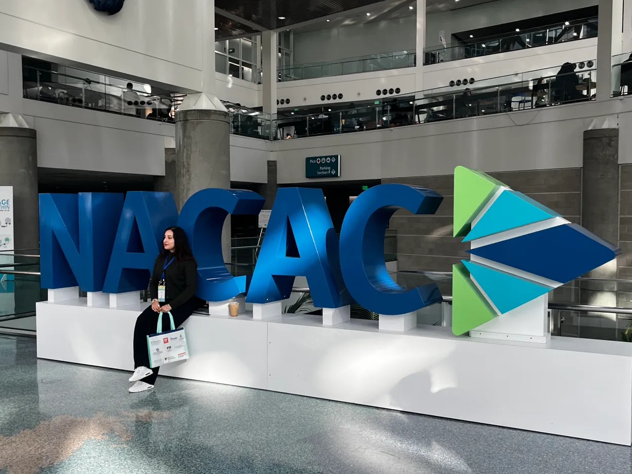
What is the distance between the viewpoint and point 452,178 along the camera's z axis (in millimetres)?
14911

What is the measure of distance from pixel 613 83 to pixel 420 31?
12.1 meters

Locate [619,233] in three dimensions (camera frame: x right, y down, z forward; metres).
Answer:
(6.28, -0.07, 12.20)

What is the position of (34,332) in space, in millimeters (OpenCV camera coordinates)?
(-3781, 1289, 7914)

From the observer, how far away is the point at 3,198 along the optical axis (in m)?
10.0

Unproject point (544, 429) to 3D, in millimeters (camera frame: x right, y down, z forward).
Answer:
(1644, 1383, 4242)

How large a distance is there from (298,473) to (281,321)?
1.92 meters

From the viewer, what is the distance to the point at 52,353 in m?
6.55

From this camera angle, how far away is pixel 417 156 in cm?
1577

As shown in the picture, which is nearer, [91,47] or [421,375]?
[421,375]

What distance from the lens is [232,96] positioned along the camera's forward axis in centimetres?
2594

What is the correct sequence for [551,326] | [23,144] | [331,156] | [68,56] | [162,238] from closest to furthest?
[551,326], [162,238], [68,56], [23,144], [331,156]

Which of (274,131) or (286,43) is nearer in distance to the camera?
(274,131)

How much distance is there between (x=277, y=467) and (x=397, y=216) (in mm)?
12862

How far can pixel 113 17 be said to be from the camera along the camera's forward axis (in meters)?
10.2

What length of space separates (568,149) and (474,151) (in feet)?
7.48

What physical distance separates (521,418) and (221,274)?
3137 mm

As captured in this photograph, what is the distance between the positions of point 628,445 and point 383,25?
88.6 feet

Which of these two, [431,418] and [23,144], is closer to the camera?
[431,418]

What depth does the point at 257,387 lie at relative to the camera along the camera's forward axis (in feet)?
17.7

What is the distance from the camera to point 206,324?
566 cm

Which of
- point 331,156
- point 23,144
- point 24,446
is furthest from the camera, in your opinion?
point 331,156

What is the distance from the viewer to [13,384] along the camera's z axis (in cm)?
556
